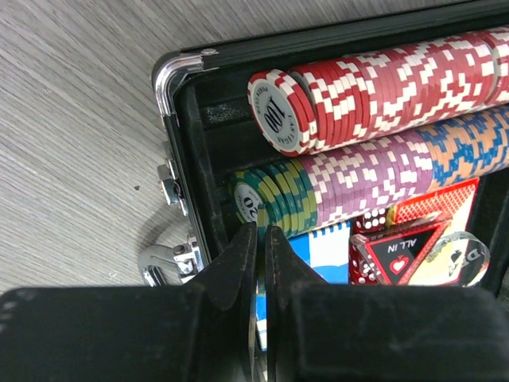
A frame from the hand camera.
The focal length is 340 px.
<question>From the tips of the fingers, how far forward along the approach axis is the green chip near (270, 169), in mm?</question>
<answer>30</answer>
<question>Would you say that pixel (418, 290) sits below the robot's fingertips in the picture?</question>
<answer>yes</answer>
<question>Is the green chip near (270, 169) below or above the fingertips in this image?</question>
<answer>above</answer>
